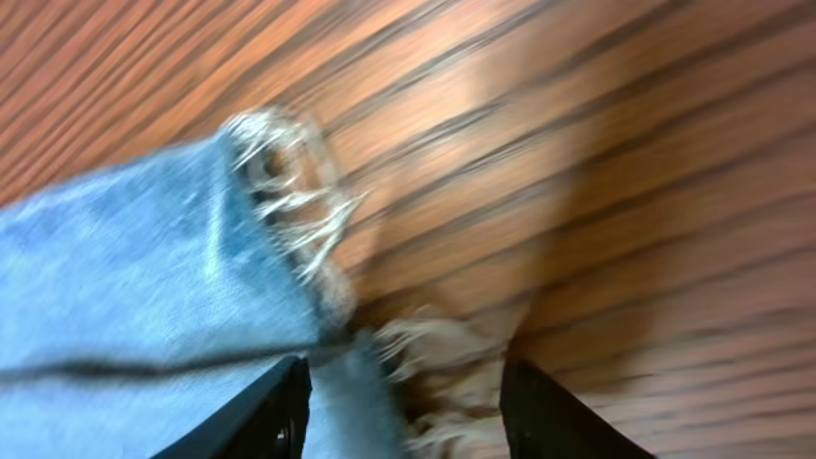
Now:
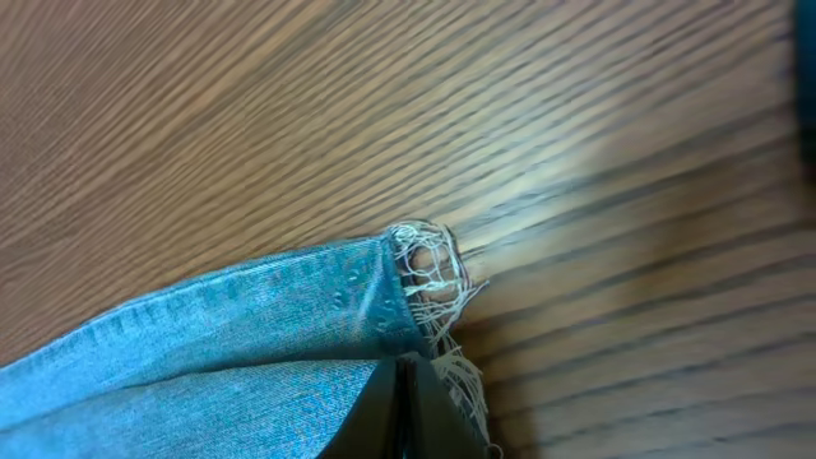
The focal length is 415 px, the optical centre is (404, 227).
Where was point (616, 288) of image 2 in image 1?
[624, 54]
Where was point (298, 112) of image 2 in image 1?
out of view
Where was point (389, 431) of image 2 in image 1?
on the gripper
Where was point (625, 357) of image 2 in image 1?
[631, 165]
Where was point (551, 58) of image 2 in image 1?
out of view
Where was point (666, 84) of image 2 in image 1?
out of view
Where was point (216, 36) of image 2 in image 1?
out of view
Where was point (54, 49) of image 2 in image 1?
out of view
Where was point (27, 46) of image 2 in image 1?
out of view
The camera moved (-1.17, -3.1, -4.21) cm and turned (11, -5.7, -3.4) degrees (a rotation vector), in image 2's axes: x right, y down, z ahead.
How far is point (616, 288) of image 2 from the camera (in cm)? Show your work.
Match in image 1: (624, 54)
Lens distortion: small
Without the rotation = (624, 54) rotated by (-11, 5.7, 3.4) degrees = (673, 149)
Disparity in y = 149 − 288 = -139 px
Pixels from centre = 149 − 227 = -78 px
Depth = (focal length × move down − pixels from centre × move ahead) / disparity = (415 × (-3.1) − (-78) × (-4.21)) / (-139) = (-1286.5 − 328.38) / (-139) = -1614.88 / (-139) = 11.6 cm
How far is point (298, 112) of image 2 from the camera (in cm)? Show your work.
Match in image 1: out of view, so can't triangulate
Estimated depth ≈ 15.1 cm
